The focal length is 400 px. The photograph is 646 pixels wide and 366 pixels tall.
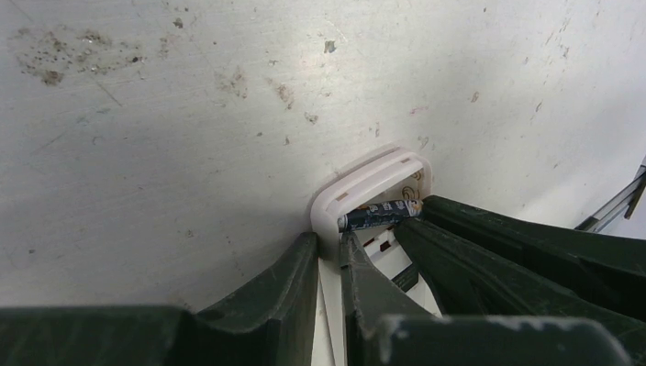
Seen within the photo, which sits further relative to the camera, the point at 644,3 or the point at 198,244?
the point at 644,3

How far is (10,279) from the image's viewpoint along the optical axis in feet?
0.303

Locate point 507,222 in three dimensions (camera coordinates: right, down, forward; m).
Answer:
(0.067, 0.014, 0.139)

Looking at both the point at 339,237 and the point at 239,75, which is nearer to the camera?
the point at 239,75

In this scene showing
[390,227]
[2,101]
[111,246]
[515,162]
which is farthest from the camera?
[515,162]

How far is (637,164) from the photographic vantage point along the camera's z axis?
50.6 centimetres

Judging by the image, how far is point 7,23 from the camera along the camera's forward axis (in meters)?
0.075

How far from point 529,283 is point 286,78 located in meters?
0.095

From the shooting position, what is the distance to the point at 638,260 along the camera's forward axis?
112 mm

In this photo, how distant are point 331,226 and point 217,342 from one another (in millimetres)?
102

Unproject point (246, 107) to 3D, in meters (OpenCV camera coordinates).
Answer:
(-0.021, -0.021, 0.112)

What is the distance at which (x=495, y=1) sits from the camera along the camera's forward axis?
0.537ft

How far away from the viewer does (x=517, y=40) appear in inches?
7.37

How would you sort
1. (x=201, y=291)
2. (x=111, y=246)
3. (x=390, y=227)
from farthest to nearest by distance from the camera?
(x=390, y=227)
(x=201, y=291)
(x=111, y=246)

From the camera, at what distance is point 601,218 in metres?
0.508

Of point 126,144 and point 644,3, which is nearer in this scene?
point 126,144

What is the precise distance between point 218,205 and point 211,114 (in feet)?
0.094

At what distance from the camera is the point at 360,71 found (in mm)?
133

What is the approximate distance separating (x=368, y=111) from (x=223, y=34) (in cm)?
6.1

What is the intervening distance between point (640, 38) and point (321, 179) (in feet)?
1.038

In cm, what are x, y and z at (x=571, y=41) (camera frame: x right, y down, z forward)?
(14.5, -8.3, 22.5)

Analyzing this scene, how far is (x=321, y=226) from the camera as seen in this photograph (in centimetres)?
14.4
